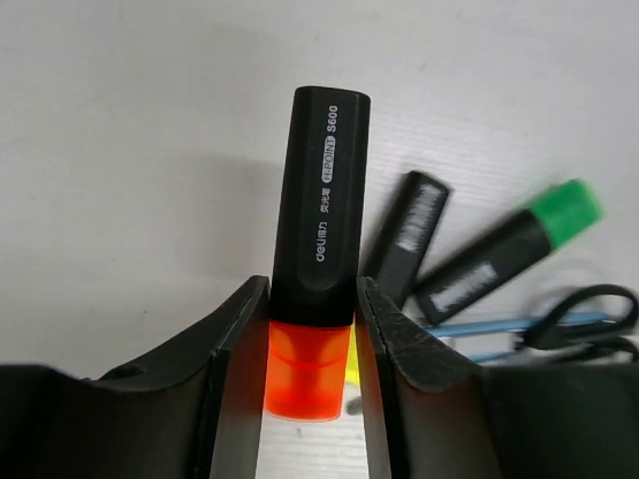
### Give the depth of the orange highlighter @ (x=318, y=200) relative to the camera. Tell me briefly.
Somewhere near 0.133 m.

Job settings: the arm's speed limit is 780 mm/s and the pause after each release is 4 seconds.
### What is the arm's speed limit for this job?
The arm's speed limit is 780 mm/s.

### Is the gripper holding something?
Yes, the gripper has an object between its fingers.

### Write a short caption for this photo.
Robot gripper holding a highlighter above a table

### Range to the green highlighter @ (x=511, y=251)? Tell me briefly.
It's about 0.215 m away.

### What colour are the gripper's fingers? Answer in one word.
Black

